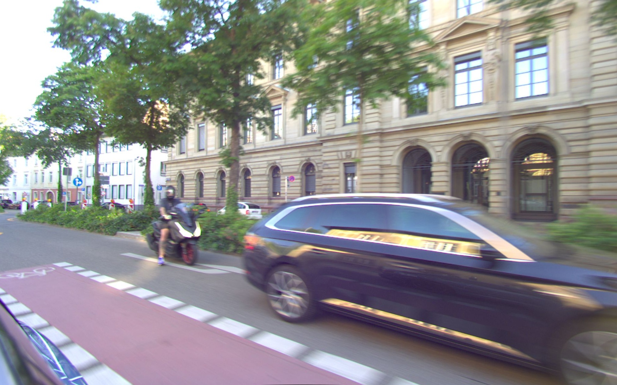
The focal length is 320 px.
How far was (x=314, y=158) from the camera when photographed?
23.6 meters

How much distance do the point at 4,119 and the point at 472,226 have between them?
1894 inches

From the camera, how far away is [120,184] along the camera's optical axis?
4728 cm

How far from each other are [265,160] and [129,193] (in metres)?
29.9

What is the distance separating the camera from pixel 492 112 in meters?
15.7

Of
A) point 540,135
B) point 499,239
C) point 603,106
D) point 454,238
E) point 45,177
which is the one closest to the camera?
point 499,239

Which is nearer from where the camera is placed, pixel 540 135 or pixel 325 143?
pixel 540 135

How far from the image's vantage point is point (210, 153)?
3135 cm

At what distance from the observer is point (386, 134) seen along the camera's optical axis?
19372 millimetres

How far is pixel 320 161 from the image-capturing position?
76.0 feet

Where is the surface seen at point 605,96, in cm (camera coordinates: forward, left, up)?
(1311, -1236, 378)

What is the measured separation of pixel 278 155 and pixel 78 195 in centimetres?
4505

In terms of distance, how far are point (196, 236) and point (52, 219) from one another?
14826 millimetres

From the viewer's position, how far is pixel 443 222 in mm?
3598

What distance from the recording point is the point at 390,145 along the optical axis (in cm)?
1927

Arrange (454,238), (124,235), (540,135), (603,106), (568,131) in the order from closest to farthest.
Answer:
(454,238), (124,235), (603,106), (568,131), (540,135)

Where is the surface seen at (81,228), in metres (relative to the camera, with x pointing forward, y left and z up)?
(14.11, 9.76, -1.58)

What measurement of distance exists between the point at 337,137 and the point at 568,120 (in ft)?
38.5

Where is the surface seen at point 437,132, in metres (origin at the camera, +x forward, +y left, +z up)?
(17.68, -7.36, 3.20)

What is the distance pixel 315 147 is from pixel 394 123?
6.36 m

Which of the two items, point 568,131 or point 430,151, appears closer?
point 568,131

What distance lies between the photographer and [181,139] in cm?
1697

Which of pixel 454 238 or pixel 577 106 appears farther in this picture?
pixel 577 106
